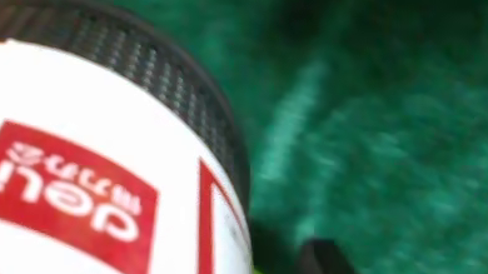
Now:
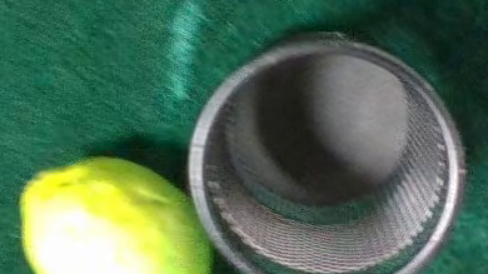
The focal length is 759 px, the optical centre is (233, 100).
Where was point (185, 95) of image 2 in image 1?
[278, 175]
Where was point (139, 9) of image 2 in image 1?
[245, 82]
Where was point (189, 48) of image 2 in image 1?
[291, 128]
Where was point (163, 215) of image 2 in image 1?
out of view
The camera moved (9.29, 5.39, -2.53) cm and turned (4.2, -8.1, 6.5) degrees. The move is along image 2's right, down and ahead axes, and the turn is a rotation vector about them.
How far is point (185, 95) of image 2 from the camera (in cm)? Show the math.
In image 1: (278, 175)
Lens distortion: small
Corrected for the turn = (278, 175) rotated by (-4.2, 8.1, -6.5) degrees = (400, 222)
Disparity in x = 400 − 185 = 215 px
Pixels from centre = 400 − 233 = 167 px
Depth = (focal length × move right − pixels from centre × move ahead) ÷ disparity = (759 × 9.29 − 167 × (-2.53)) ÷ 215 = (7051.11 − (-422.51)) ÷ 215 = 7473.62 ÷ 215 = 34.8 cm
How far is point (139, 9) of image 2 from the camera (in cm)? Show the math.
In image 1: (245, 82)
Lens distortion: small
Corrected for the turn = (245, 82) rotated by (-4.2, 8.1, -6.5) degrees = (354, 130)
Disparity in x = 354 − 139 = 215 px
Pixels from centre = 354 − 233 = 121 px
Depth = (focal length × move right − pixels from centre × move ahead) ÷ disparity = (759 × 9.29 − 121 × (-2.53)) ÷ 215 = (7051.11 − (-306.13)) ÷ 215 = 7357.24 ÷ 215 = 34.2 cm
